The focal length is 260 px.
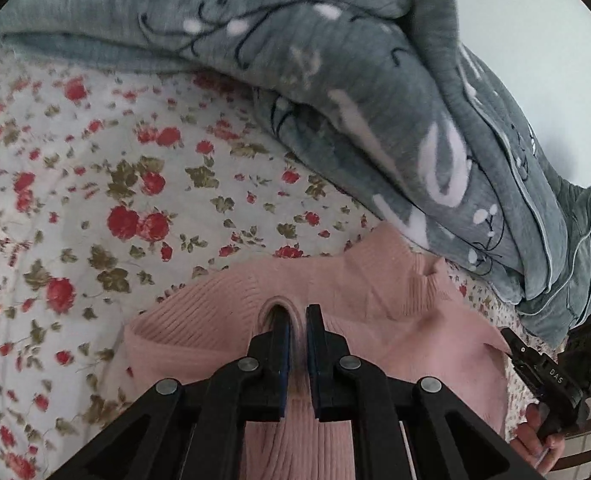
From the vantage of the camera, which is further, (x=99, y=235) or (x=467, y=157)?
(x=467, y=157)

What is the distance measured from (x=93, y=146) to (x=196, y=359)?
0.164m

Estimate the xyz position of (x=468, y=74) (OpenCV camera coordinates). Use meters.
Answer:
(0.227, -0.220, 0.237)

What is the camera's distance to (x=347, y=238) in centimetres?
22.7

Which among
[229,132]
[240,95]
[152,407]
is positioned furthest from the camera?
[240,95]

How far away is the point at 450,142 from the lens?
7.64 inches

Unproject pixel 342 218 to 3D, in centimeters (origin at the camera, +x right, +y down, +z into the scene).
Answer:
(4.2, -1.9, 23.2)

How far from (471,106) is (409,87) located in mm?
95

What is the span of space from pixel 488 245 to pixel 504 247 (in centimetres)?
3.0

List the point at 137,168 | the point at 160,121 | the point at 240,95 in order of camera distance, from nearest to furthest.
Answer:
the point at 137,168 < the point at 160,121 < the point at 240,95

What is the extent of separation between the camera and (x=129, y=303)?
122 mm

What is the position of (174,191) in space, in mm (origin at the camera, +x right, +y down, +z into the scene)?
(-83, -34, 165)

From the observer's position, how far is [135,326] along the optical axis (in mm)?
116

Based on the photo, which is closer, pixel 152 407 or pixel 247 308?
pixel 152 407

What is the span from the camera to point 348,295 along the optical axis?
0.644ft

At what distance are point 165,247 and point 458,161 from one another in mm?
256

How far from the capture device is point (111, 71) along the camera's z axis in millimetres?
165

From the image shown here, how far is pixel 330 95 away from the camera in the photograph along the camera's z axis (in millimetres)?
171

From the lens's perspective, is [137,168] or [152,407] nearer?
[152,407]

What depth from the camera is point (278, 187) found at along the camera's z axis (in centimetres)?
20.8

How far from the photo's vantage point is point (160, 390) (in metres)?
0.060

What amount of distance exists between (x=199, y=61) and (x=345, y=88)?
12.0 centimetres

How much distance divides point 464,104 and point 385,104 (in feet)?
0.338
